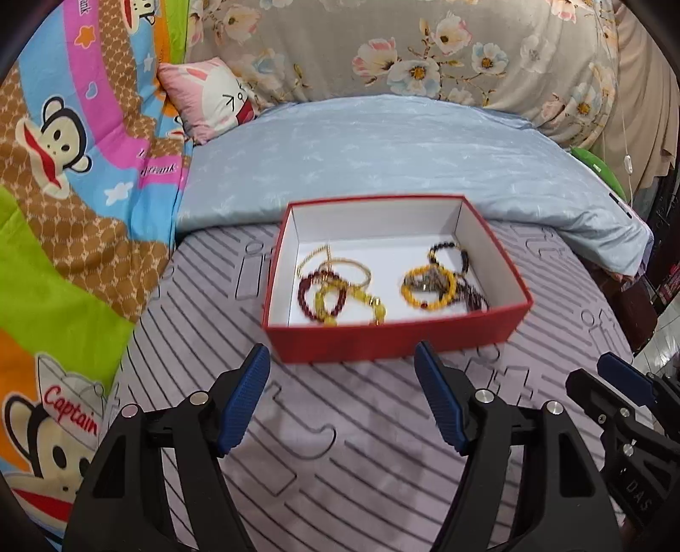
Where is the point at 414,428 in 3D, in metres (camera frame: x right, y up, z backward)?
(0.060, -0.124, -0.181)

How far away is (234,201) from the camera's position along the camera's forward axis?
381 millimetres

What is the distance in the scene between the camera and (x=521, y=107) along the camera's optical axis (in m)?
0.75

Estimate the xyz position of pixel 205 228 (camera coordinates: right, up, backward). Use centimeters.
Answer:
(-22.7, 8.0, -39.6)

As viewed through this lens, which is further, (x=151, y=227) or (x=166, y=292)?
(x=151, y=227)

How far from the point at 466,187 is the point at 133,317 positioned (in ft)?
1.89

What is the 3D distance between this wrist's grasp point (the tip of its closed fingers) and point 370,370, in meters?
0.11

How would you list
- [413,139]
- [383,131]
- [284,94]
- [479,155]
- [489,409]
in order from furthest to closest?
[284,94], [383,131], [413,139], [479,155], [489,409]

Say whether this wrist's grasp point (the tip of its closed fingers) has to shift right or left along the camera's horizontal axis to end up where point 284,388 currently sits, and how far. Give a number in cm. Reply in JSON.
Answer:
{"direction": "left", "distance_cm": 4.9}

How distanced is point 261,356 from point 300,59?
108.9 cm

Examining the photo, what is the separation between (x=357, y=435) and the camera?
18.1cm

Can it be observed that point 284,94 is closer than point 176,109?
No

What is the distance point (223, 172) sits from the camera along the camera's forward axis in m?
0.47

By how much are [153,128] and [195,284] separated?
50.8 cm

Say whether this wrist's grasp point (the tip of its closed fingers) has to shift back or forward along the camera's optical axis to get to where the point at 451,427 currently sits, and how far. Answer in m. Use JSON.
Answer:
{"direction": "back", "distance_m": 0.065}

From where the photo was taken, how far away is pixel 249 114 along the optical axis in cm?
85.0

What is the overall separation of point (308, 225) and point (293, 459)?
0.27m

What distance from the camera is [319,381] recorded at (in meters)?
0.22

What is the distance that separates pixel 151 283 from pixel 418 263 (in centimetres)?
39.1

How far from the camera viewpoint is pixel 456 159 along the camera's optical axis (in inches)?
18.66

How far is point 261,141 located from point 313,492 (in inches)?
27.92

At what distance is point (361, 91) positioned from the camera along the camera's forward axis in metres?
0.88

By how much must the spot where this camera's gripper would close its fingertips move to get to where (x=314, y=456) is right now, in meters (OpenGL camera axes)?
(-0.020, -0.108, -0.040)

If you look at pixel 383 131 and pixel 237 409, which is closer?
pixel 237 409

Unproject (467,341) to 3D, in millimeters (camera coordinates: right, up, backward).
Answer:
(115, -59, -211)

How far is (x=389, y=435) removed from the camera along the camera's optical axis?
17.9 cm

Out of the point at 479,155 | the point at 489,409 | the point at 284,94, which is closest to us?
the point at 489,409
